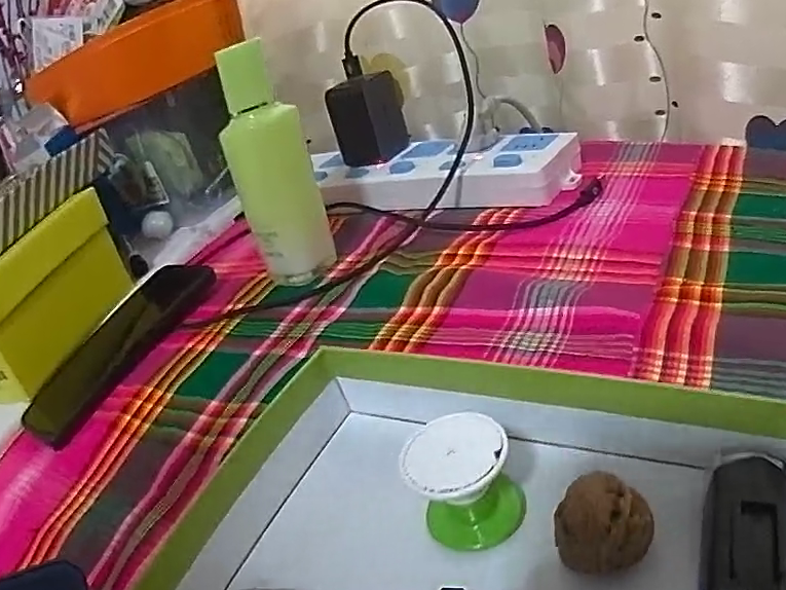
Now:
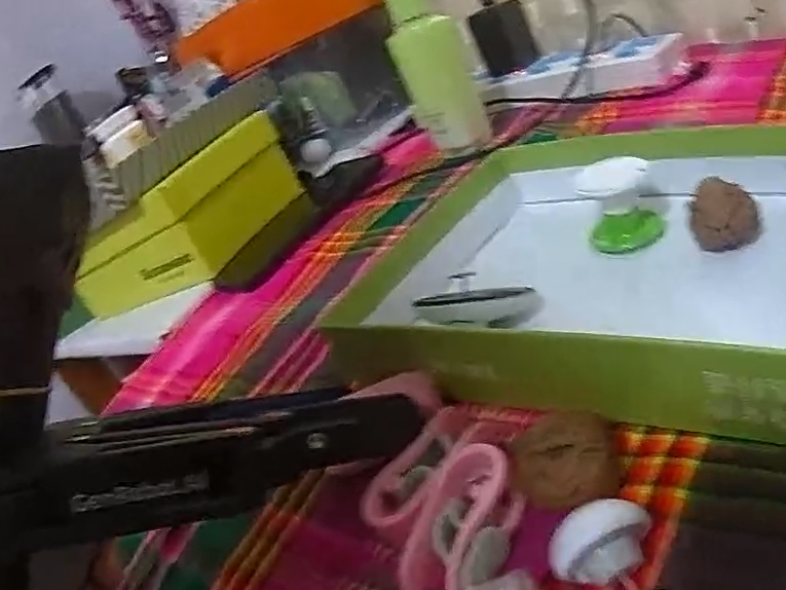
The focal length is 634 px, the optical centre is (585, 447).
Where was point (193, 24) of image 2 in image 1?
[43, 60]
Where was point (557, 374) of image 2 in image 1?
out of view
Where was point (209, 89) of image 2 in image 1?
[50, 142]
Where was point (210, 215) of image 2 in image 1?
[22, 327]
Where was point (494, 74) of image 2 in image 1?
[351, 163]
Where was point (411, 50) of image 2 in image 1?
[244, 152]
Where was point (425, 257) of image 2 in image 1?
[220, 524]
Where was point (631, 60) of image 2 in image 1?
[512, 171]
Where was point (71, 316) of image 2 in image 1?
out of view
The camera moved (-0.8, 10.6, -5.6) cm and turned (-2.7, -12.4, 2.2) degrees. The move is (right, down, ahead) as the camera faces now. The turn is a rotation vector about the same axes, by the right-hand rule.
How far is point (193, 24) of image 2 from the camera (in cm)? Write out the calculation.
Match in image 1: (43, 60)
Lens distortion: too large to triangulate
Depth by eye ≈ 49.1 cm
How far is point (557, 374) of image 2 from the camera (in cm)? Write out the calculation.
Match in image 1: out of view, so can't triangulate
Depth by eye ≈ 18.7 cm
